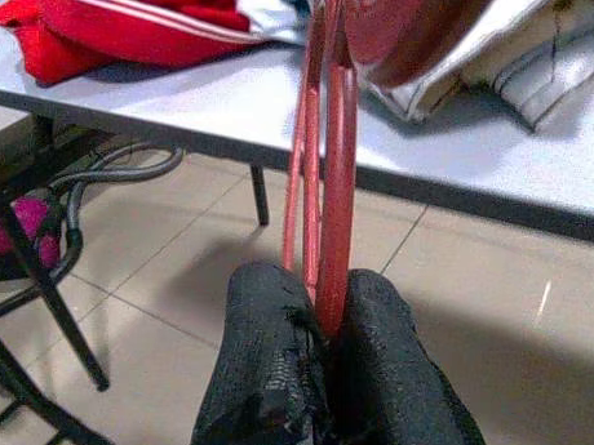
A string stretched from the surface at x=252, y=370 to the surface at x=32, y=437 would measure 1.10 m.
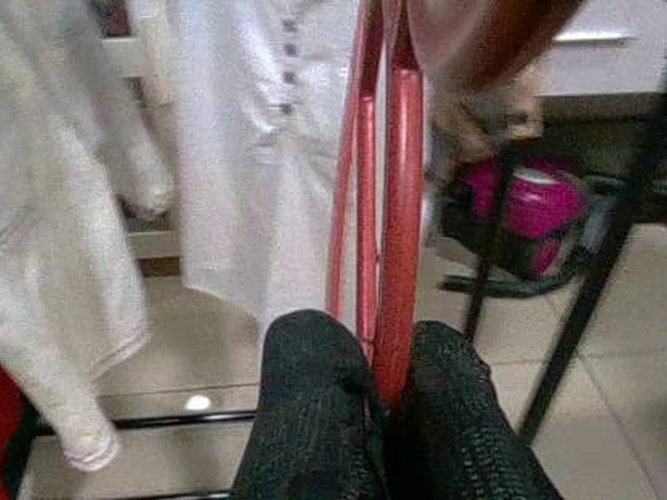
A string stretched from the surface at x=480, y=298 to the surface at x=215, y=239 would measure 0.33 m.
